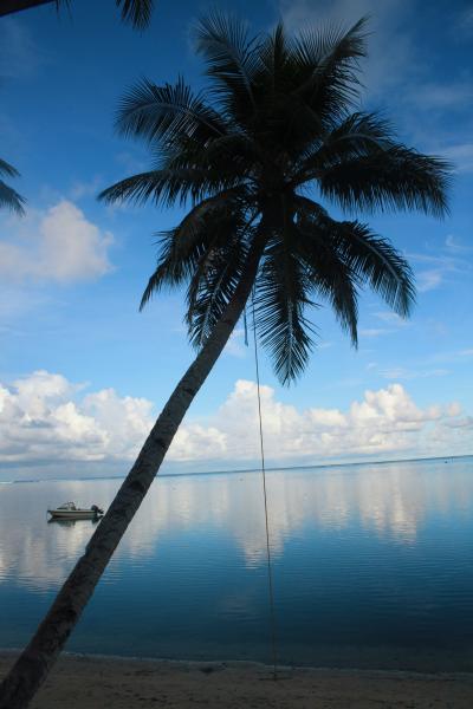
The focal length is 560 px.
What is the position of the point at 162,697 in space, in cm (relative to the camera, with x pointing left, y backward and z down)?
(130, -988, 602)

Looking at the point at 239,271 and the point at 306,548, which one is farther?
the point at 306,548

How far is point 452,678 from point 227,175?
11.0 meters

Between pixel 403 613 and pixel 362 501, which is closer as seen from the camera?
pixel 403 613

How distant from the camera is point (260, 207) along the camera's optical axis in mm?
10141

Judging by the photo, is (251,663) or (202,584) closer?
(251,663)

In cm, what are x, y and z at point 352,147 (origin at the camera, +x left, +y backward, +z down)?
(-201, -971, -357)

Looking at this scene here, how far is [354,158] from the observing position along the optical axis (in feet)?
32.8

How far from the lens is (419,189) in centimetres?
988

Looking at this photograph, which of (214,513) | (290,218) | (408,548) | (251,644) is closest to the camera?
(290,218)

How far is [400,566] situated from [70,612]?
80.6ft

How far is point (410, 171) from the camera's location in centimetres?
951

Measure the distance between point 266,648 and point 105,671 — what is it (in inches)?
209

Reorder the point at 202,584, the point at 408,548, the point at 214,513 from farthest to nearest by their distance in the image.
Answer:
the point at 214,513, the point at 408,548, the point at 202,584

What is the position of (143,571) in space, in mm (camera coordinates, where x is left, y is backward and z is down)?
(4809, -29203, 11241)

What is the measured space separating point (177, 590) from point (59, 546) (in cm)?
2055

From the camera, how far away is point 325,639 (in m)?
16.1

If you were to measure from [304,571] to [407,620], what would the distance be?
9.85 m

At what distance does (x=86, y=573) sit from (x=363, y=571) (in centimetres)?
2307

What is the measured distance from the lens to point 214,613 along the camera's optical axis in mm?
19750

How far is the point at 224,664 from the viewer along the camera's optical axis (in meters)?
12.9

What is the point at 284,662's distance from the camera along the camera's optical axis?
46.5 feet

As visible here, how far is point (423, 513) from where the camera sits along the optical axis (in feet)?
164
